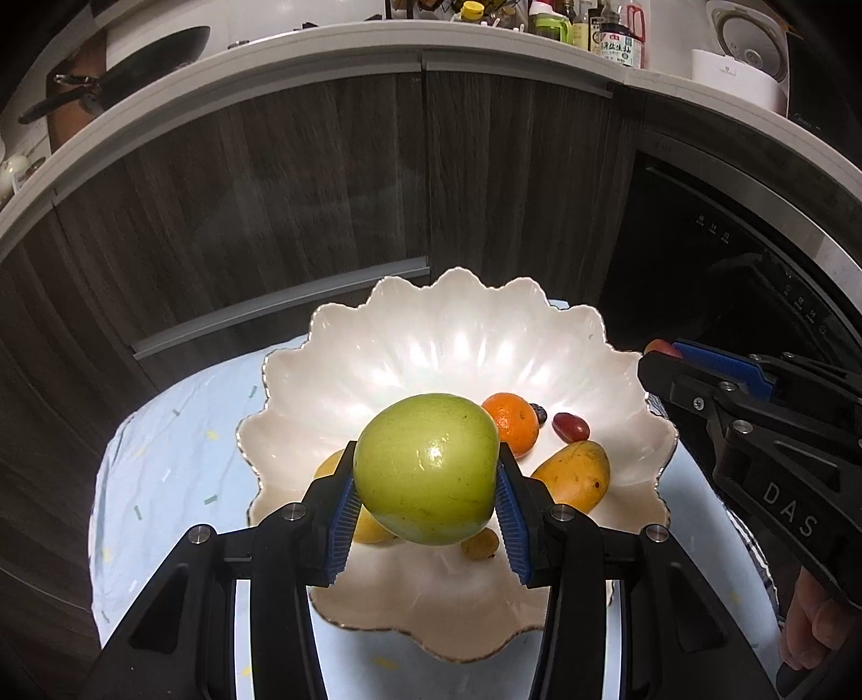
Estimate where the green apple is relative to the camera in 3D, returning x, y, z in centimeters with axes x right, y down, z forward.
(0.0, 2.3, 8.3)
